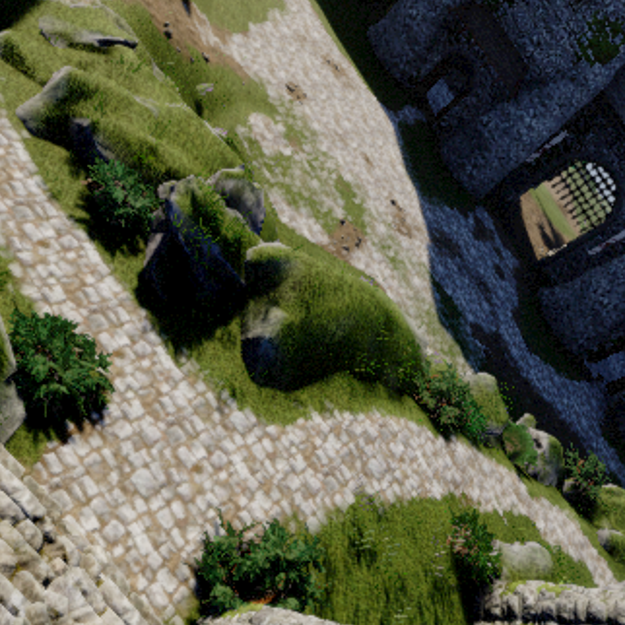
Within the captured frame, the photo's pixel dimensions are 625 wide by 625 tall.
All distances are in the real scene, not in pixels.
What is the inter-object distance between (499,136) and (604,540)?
2294 cm

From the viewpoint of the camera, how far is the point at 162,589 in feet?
33.5

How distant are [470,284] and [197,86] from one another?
16652mm

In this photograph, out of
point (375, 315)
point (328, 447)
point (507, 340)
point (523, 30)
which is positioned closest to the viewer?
point (328, 447)

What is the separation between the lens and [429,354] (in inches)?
986

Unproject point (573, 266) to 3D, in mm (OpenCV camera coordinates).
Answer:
(16704, -2817, 39844)

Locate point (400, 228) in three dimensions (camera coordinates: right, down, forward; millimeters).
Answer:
(4131, -3859, 29181)

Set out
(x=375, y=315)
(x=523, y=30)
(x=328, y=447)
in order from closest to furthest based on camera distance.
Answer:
(x=328, y=447)
(x=375, y=315)
(x=523, y=30)

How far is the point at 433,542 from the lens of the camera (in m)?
15.3

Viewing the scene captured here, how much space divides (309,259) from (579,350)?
88.3ft

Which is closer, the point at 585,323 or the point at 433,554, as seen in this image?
the point at 433,554

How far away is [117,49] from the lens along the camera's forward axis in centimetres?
1767

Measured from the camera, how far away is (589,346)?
37097 millimetres

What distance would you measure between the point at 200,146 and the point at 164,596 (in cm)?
1208

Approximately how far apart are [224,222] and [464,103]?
27480 millimetres

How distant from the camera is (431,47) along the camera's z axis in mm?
37965

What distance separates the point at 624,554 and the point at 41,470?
2252 cm

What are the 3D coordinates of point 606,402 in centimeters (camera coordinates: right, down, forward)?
(1772, 551, 3706)

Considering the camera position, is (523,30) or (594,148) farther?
(594,148)

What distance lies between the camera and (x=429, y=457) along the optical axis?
1735 centimetres

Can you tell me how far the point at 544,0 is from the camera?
112 ft

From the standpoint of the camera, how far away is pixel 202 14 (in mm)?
26022

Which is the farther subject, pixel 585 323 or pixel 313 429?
pixel 585 323
